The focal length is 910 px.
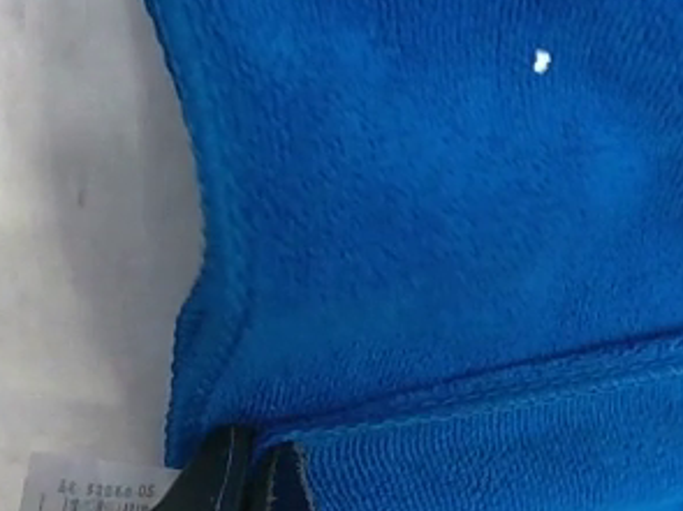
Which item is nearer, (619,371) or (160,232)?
(160,232)

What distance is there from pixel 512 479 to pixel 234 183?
0.260 feet

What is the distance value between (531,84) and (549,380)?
0.055 meters

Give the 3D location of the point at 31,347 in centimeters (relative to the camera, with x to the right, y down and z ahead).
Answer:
(-4.6, 1.4, 13.1)

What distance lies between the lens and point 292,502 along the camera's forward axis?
10.7cm

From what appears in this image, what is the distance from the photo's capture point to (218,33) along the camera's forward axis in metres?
0.117

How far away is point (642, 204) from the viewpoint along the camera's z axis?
0.509ft

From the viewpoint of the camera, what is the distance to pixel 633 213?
15.5 centimetres

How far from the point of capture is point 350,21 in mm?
125

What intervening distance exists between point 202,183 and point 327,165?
0.018 m

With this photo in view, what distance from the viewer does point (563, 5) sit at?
13.5 centimetres

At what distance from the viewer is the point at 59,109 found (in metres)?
0.118

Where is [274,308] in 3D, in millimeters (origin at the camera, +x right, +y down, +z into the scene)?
(-10, 8, 135)

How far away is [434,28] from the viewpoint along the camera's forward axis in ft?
0.426

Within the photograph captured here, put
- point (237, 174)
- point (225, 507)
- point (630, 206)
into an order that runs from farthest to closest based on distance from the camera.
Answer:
point (630, 206)
point (237, 174)
point (225, 507)

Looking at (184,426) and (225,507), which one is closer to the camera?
(225,507)

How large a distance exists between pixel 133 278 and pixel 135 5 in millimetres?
38

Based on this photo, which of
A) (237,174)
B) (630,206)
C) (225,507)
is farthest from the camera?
(630,206)

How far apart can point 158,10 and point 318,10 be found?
0.069 feet

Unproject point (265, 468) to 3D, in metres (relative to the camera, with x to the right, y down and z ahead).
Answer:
(-0.010, 0.029, 0.121)

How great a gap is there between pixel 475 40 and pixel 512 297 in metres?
0.043

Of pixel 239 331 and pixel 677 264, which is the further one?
pixel 677 264

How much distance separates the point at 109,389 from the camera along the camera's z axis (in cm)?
13.9
